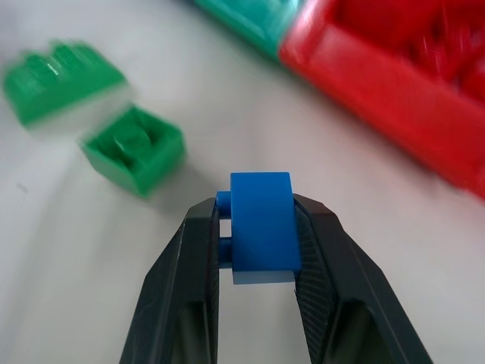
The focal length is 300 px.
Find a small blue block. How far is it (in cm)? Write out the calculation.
Pixel: (261, 230)
Edge pixels: (263, 172), (267, 282)
Size in pixels = sqrt((267 - 263)^2 + (282 - 172)^2) = 110 px
Real size ≈ 3.2 cm
Distance = focal length * real size / size in pixels = 300 * 3.2 / 110 = 8.7 cm
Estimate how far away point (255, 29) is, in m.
0.169
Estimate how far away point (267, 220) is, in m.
0.084
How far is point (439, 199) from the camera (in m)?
0.145
